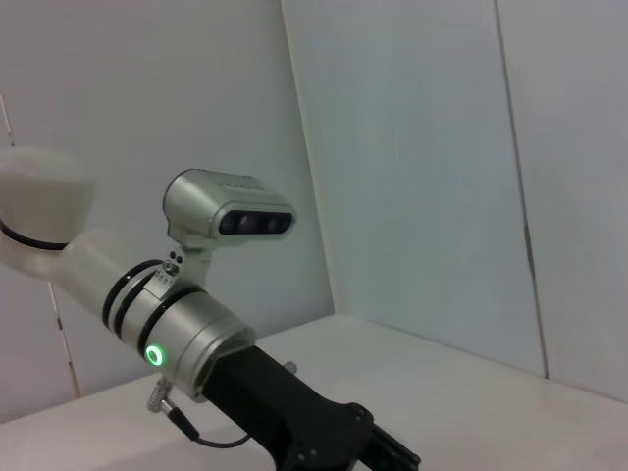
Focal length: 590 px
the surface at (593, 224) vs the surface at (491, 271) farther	the surface at (491, 271)
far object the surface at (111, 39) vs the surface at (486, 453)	the surface at (111, 39)
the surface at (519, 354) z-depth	59.0cm
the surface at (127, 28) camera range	72.3cm
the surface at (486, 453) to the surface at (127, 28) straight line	61.1cm
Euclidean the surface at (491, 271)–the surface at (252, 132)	37.6cm
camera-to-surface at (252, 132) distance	80.0cm
